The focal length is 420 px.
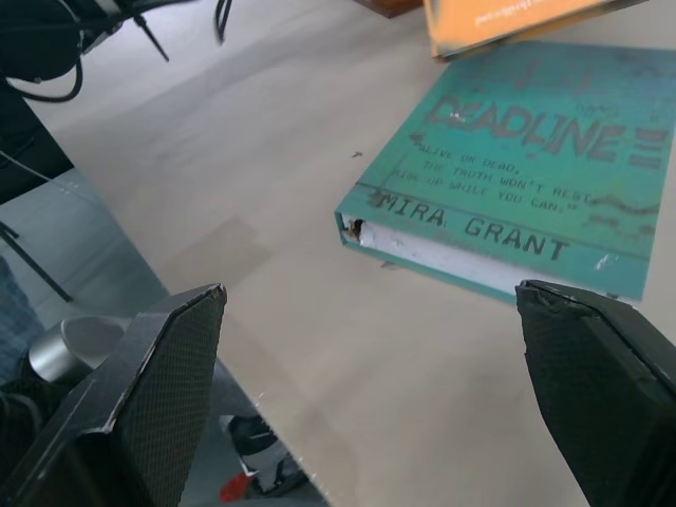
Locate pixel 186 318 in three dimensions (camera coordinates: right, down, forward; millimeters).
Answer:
(-28, 12, 79)

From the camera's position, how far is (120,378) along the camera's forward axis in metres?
0.062

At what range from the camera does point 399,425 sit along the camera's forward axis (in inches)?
7.87

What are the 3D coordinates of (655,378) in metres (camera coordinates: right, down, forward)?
(0.048, 0.018, 0.060)

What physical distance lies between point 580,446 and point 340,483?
5.65 inches

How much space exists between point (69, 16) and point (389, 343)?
0.335 m

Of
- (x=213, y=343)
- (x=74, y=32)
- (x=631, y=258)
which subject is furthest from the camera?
(x=74, y=32)

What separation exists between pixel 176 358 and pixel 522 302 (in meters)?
0.078

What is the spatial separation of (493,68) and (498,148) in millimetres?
101

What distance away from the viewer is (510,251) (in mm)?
215

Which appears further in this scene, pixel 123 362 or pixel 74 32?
pixel 74 32

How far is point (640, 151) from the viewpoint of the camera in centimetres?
24.1

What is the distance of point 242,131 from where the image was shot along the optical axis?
1.272ft

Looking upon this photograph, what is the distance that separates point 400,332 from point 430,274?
0.142ft

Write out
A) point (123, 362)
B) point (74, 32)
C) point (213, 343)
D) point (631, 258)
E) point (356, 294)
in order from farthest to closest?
point (74, 32) > point (356, 294) > point (631, 258) > point (213, 343) > point (123, 362)

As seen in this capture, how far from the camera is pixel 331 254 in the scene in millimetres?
276

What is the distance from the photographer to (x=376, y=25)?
1.544ft

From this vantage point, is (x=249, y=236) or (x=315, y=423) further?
(x=249, y=236)

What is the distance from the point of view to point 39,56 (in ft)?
1.019

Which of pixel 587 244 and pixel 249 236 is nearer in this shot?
pixel 587 244

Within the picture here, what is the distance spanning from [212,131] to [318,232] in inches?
7.21

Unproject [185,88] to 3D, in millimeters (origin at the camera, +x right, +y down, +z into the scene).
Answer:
(-166, -189, 467)

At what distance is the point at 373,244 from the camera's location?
26.4cm
